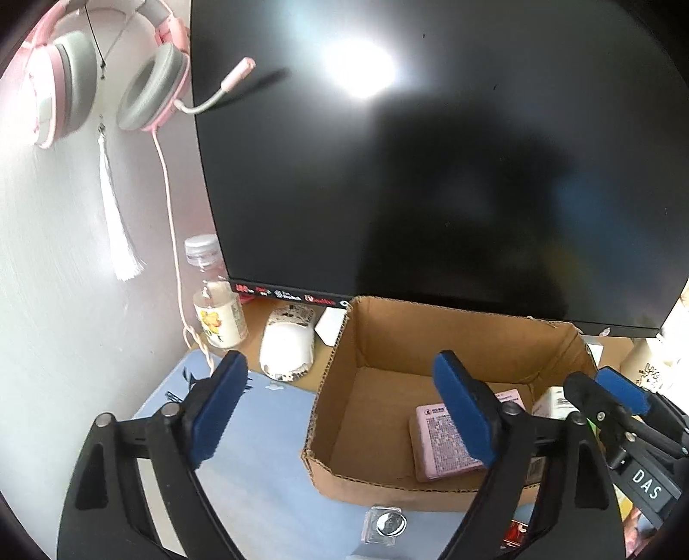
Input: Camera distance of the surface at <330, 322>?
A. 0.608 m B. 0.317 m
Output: B. 0.317 m
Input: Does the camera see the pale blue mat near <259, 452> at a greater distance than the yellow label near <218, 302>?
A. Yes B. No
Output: B. No
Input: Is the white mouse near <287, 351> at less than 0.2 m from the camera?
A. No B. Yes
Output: A. No
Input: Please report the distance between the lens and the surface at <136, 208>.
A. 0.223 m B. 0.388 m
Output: A. 0.223 m
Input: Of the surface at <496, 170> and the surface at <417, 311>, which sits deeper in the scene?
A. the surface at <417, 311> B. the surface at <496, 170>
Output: A. the surface at <417, 311>
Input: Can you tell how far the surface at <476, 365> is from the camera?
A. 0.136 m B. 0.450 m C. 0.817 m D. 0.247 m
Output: D. 0.247 m
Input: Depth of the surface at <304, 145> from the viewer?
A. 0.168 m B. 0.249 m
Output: A. 0.168 m
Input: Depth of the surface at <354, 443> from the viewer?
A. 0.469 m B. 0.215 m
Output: B. 0.215 m
